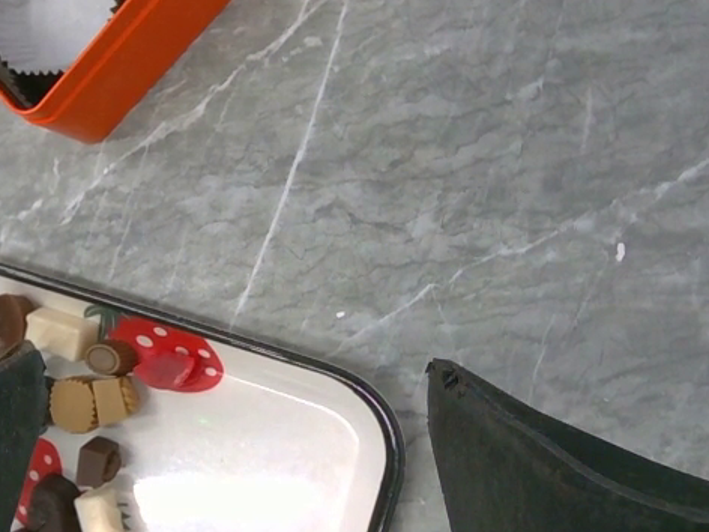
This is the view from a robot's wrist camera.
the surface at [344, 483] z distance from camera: 13 inches.
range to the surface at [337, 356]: 13 inches.
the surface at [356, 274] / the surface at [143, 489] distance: 6 inches.
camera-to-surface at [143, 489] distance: 13 inches.
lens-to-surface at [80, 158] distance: 13 inches.
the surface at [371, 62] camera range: 13 inches.
